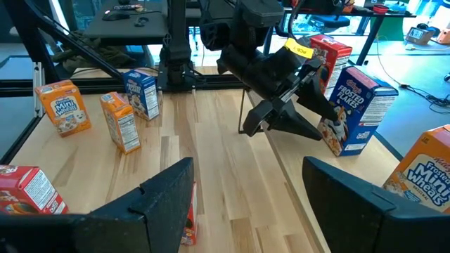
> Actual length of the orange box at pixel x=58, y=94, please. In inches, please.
5.0
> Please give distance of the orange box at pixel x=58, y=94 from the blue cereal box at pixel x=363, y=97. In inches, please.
23.7
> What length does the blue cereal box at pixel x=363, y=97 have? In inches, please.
5.0
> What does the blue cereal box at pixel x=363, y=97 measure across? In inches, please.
3.1
